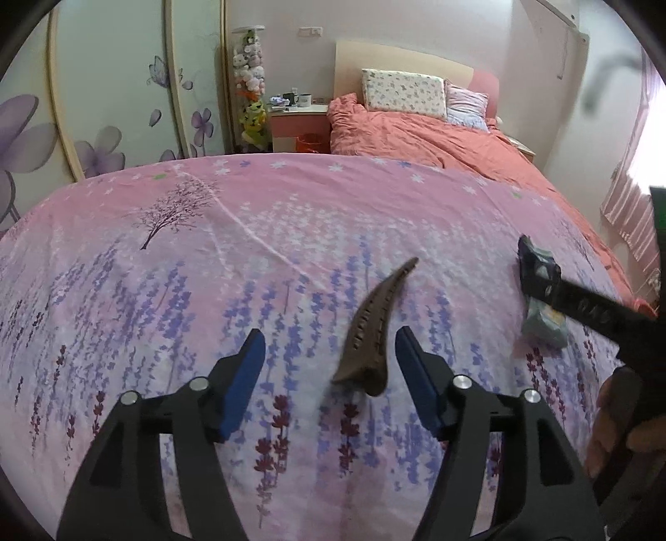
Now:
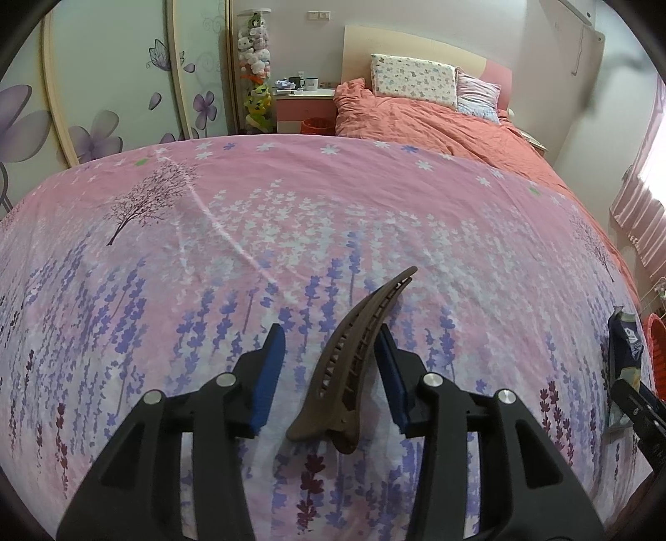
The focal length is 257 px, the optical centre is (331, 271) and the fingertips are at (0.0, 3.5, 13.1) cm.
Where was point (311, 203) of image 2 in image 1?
[326, 212]
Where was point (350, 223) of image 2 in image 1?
[360, 228]
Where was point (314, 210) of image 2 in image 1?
[330, 219]
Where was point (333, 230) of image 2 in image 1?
[347, 234]
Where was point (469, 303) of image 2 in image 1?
[459, 286]
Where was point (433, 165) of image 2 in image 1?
[425, 178]
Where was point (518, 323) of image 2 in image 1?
[502, 301]
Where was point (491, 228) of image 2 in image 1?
[476, 228]
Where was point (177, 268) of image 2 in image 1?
[217, 266]
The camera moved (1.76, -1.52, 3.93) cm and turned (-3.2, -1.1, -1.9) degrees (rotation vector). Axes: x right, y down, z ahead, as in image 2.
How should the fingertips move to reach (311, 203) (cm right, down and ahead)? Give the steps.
Same point in image 1: (326, 212)
Lens distortion: small
Corrected for the turn = (326, 212) rotated by (3.2, 1.1, 1.9) degrees = (333, 197)
Shift in x = 333 − 311 = 22 px
Pixels from centre = 333 − 331 = 2 px
Depth = (focal length × move right − pixels from centre × move ahead) ÷ shift = (257 × 1.76 − 2 × 3.93) ÷ 22 = (452.32 − 7.86) ÷ 22 = 444.46 ÷ 22 = 20.2 cm
Right of the camera ≈ -1.6 cm
Down from the camera ≈ -5.5 cm
From the fingertips = (right, down, depth) − fingertips = (-1.6, -5.5, 20.2) − (0.0, 3.5, 13.1) = (-1.6, -9.0, 7.1) cm
Between the fingers? no
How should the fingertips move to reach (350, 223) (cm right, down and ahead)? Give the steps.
Same point in image 1: (360, 228)
Lens distortion: small
Corrected for the turn = (360, 228) rotated by (3.2, 1.1, 1.9) degrees = (367, 214)
Shift in x = 367 − 350 = 17 px
Pixels from centre = 367 − 331 = 36 px
Depth = (focal length × move right − pixels from centre × move ahead) ÷ shift = (257 × 1.76 − 36 × 3.93) ÷ 17 = (452.32 − 141.48) ÷ 17 = 310.84 ÷ 17 = 18.3 cm
Right of the camera = (x − centre x) × depth ÷ focal length = (350 − 331) × 18.3 ÷ 257 = 1.4 cm
Down from the camera = (y − centre y) × depth ÷ focal length = (223 − 271) × 18.3 ÷ 257 = -3.4 cm
From the fingertips = (right, down, depth) − fingertips = (1.4, -3.4, 18.3) − (0.0, 3.5, 13.1) = (1.4, -6.9, 5.2) cm
Between the fingers? no
